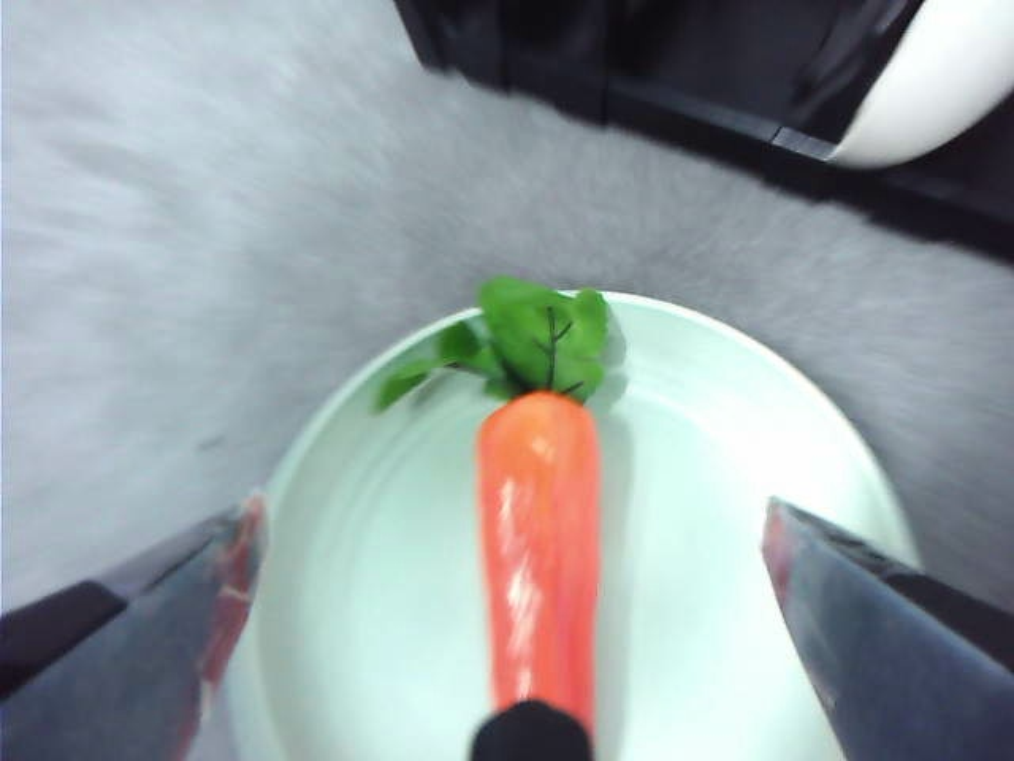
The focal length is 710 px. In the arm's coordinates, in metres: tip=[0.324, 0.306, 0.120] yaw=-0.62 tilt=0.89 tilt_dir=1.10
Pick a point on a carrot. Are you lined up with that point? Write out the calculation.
Carrot: at (539, 555)
Going straight down, the gripper lands at: (565, 601)
Error right in the picture ≈ -0.006 m
Error up in the picture ≈ 0.012 m
Picture right, in the arm's axes = (cos(yaw), sin(yaw)) = (cos(-0.62), sin(-0.62)) = (0.814, -0.581)
Picture up, in the arm's axes = (-sin(yaw), cos(yaw)) = (0.581, 0.814)
Move = error right * picture right + error up * picture up = -0.006 * (0.814, -0.581) + 0.012 * (0.581, 0.814) = (0.002, 0.013) m
New position = tip + move = (0.324, 0.306) + (0.002, 0.013) = (0.326, 0.319) m
Length of the move = sqrt(0.002^2 + 0.013^2) = 0.013 m
Lined up (within 0.02 m)? 0.013 < 0.02, so yes
